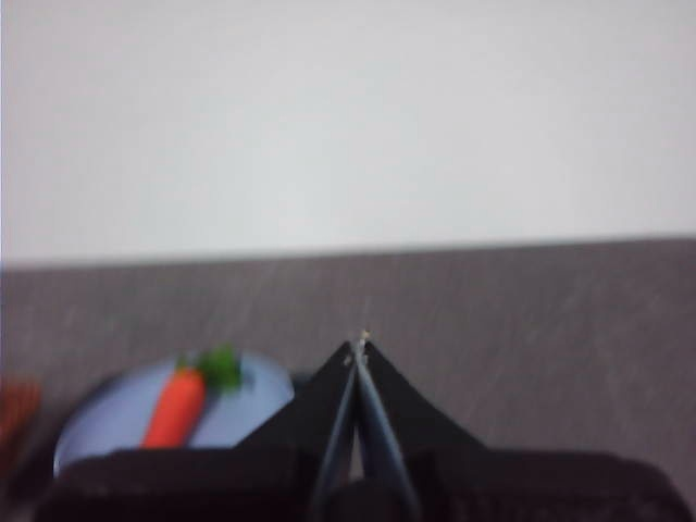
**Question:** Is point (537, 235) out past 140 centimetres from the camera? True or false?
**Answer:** False.

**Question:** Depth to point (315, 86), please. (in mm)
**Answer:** Close to 731 millimetres.

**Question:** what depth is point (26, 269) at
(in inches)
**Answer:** Point (26, 269) sits about 33.2 inches away.

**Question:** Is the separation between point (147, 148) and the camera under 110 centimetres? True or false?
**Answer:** True.

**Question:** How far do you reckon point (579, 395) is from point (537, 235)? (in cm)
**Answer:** It comes to 39.5 centimetres.

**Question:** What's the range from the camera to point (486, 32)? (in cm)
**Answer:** Estimated at 69.1 centimetres.

